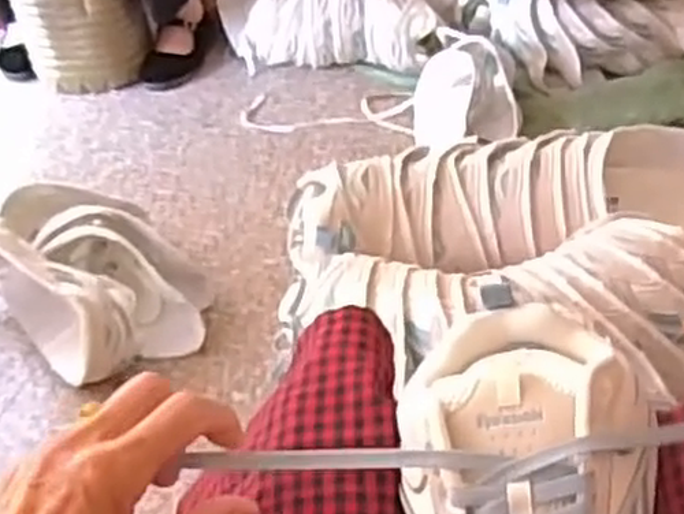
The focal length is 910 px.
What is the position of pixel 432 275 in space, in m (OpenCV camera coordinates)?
(0.082, 0.016, 0.812)

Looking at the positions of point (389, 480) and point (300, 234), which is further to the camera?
point (300, 234)

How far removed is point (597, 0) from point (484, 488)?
3.988 feet

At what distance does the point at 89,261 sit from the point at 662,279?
76.7 cm

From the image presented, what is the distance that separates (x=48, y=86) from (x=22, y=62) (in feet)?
0.29

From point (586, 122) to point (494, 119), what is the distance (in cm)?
15.0

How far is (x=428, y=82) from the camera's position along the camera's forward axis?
1.49 m

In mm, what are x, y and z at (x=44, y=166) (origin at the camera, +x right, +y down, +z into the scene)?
(-447, -144, 1533)

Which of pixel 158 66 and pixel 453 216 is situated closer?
pixel 453 216

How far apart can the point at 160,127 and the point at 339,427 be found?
3.923 feet

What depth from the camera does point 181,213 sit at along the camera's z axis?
4.593 ft

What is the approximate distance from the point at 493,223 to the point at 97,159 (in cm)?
83.0

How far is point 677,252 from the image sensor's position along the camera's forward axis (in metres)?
0.79

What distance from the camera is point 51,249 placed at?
1199 millimetres

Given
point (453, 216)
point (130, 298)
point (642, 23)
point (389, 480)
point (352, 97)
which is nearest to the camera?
point (389, 480)

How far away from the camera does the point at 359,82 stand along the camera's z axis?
1634 millimetres

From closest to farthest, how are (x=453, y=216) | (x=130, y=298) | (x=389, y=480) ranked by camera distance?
1. (x=389, y=480)
2. (x=453, y=216)
3. (x=130, y=298)

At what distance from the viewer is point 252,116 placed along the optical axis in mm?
1593

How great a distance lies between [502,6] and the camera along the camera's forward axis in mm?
1541

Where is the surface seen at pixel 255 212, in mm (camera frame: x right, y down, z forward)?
(-119, -66, 1375)

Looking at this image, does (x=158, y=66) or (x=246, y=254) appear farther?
(x=158, y=66)

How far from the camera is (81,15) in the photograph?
5.297ft

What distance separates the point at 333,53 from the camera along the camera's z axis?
5.384ft
